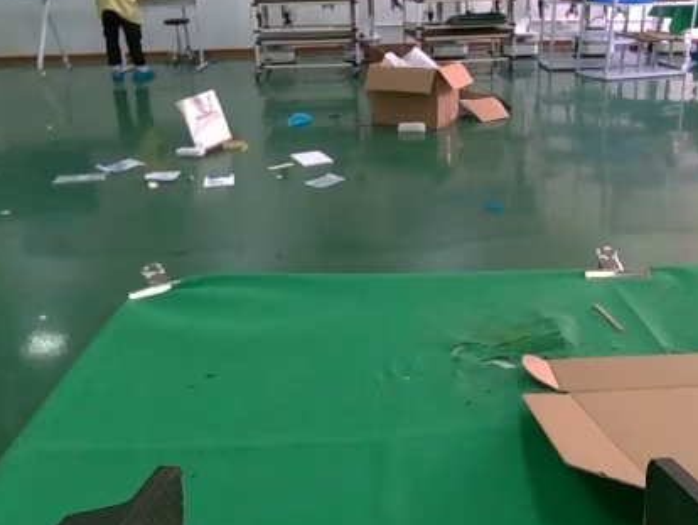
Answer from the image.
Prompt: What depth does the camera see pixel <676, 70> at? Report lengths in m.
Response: 5.27 meters.

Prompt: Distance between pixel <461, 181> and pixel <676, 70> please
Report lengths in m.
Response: 3.21 meters.

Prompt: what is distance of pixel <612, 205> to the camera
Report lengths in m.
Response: 2.92 meters.

